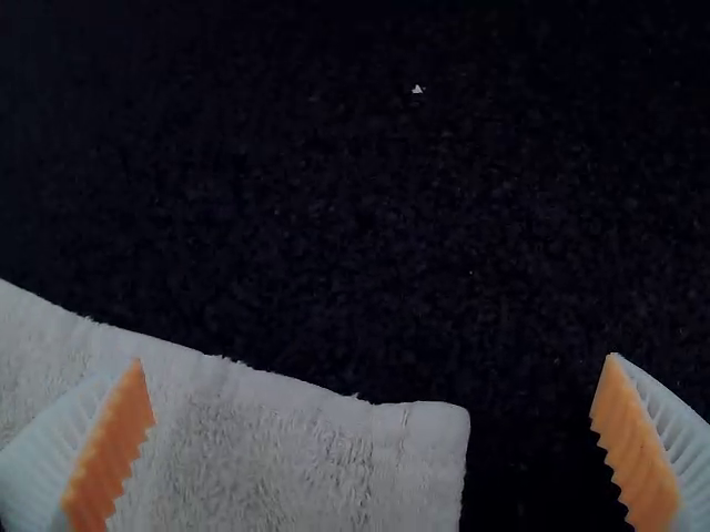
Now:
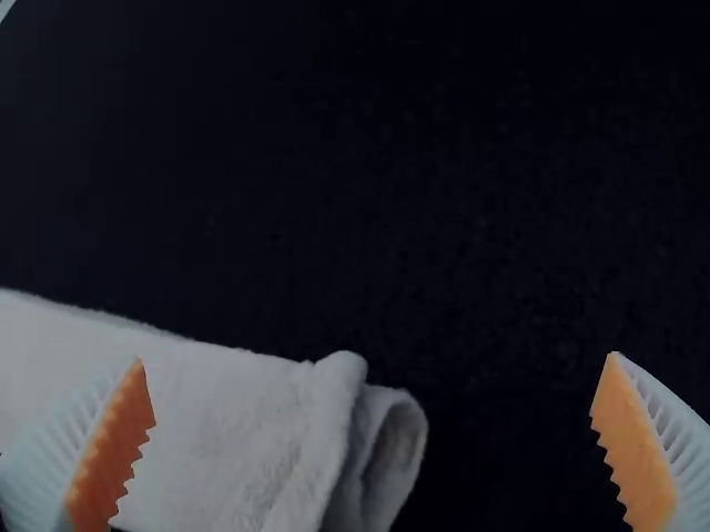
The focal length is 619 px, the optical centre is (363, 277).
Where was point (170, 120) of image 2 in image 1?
out of view
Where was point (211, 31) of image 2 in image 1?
[28, 33]
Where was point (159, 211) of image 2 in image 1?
out of view
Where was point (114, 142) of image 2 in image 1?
out of view
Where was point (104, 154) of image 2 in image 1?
out of view
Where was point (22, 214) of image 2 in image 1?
out of view
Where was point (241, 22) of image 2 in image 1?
[67, 34]
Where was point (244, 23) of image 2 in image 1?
[69, 40]
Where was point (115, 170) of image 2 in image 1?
out of view
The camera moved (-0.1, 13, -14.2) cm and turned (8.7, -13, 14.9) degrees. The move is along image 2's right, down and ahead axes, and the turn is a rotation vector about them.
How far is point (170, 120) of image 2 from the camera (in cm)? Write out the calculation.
In image 1: out of view, so can't triangulate
Depth by eye ≈ 33.9 cm
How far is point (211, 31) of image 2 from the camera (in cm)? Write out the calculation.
In image 1: (28, 33)
Lens distortion: too large to triangulate
Depth by eye ≈ 36.7 cm
